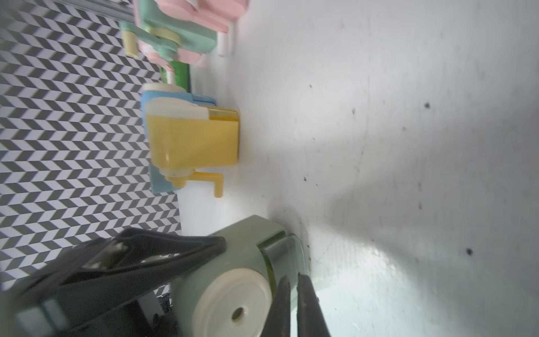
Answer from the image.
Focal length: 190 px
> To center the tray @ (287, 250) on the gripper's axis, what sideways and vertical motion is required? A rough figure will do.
right by 2 millimetres / down by 20 millimetres
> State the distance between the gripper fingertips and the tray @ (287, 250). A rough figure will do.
42 millimetres
